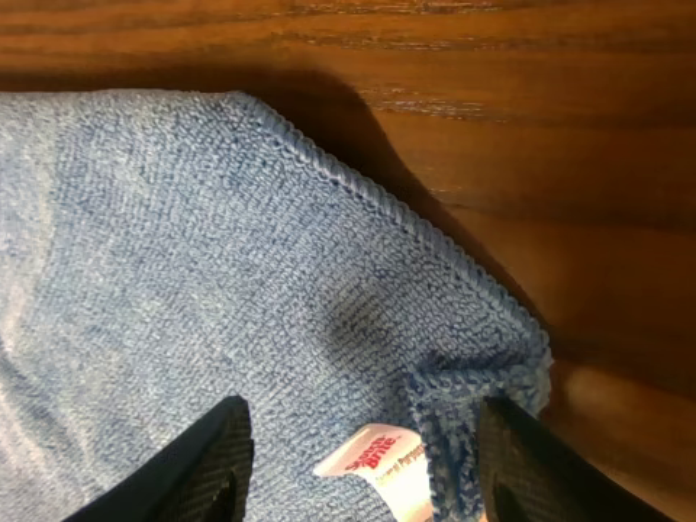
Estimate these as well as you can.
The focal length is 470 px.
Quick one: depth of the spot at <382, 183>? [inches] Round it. The spot at <382, 183> lies at roughly 4 inches from the camera.
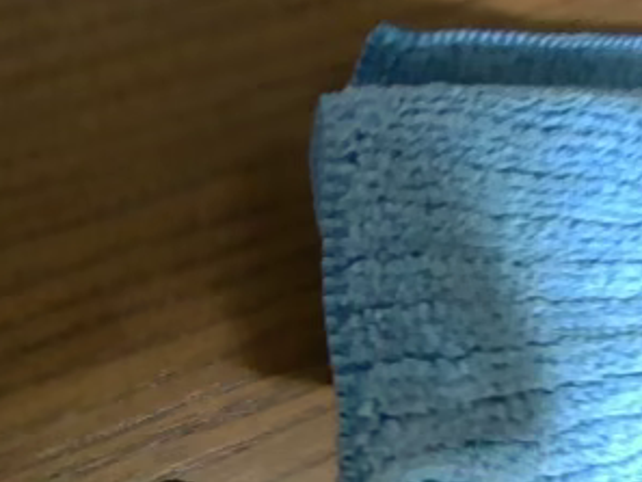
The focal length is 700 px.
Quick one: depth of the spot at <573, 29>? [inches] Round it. The spot at <573, 29> lies at roughly 6 inches from the camera.
